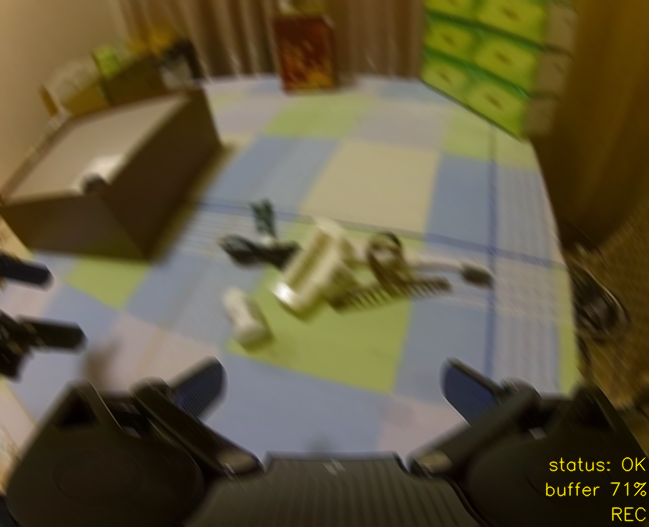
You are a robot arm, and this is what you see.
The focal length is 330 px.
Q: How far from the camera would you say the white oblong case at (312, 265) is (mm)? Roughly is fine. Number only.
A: 298
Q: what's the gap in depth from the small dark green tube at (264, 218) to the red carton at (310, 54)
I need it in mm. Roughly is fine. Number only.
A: 166
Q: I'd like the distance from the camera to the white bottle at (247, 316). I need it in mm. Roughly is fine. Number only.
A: 274
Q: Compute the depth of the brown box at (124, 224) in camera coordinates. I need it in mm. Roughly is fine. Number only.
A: 319
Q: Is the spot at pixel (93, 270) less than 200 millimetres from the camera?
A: no
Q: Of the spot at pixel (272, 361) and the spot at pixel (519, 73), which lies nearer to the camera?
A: spot at pixel (272, 361)
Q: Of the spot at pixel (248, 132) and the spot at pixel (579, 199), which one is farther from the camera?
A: spot at pixel (579, 199)
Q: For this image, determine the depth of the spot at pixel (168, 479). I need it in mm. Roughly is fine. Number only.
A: 46
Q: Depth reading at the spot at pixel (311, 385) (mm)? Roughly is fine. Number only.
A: 257
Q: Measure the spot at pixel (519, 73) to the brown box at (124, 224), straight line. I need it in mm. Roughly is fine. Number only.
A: 570
